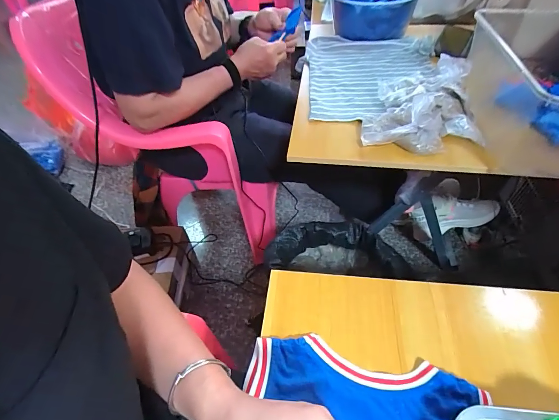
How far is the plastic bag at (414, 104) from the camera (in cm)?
56.7
